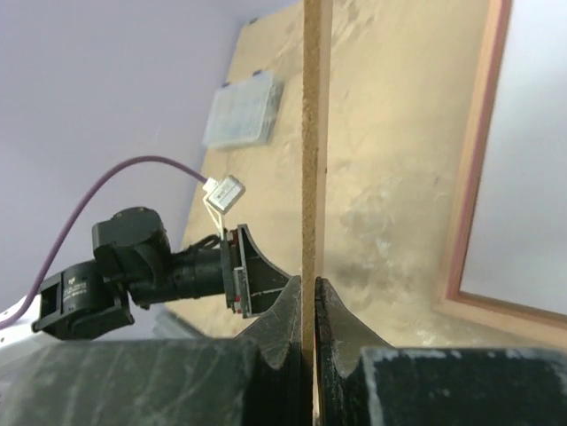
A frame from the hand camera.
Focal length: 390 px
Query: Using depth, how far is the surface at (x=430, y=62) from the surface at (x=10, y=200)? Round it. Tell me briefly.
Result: Measured point to point, the surface at (x=430, y=62) and the surface at (x=10, y=200) are 30 in apart.
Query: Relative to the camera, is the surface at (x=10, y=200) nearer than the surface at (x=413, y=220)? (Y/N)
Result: N
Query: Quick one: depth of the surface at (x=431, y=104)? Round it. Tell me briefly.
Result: Seen from the camera, the surface at (x=431, y=104) lies at a depth of 19 in.
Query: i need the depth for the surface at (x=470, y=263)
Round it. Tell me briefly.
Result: The surface at (x=470, y=263) lies at roughly 16 in from the camera.
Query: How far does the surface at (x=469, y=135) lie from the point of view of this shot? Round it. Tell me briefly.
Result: Seen from the camera, the surface at (x=469, y=135) lies at a depth of 17 in.
